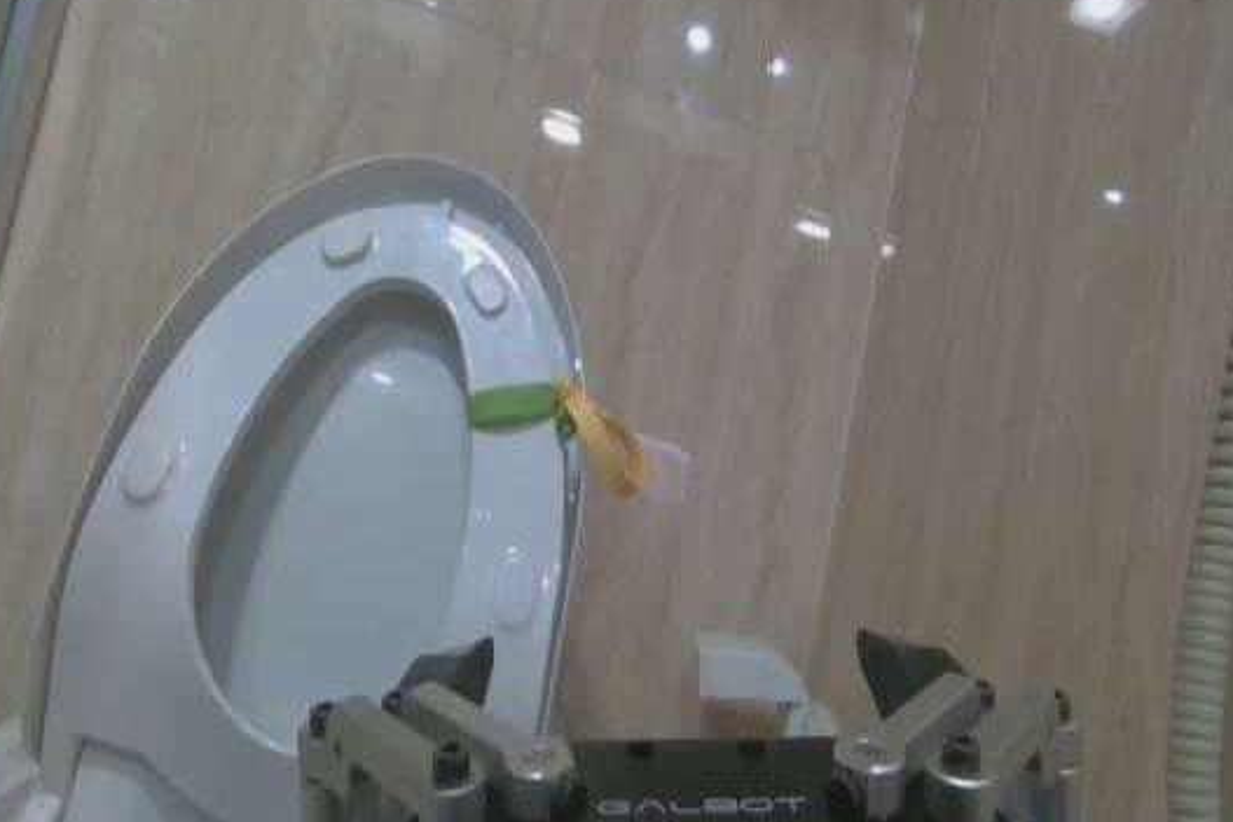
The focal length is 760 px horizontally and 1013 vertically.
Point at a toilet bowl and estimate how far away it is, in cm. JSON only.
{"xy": [298, 525], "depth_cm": 65.3}
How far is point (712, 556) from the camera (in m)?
0.971
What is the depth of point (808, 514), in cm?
97.8
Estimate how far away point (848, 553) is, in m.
0.906
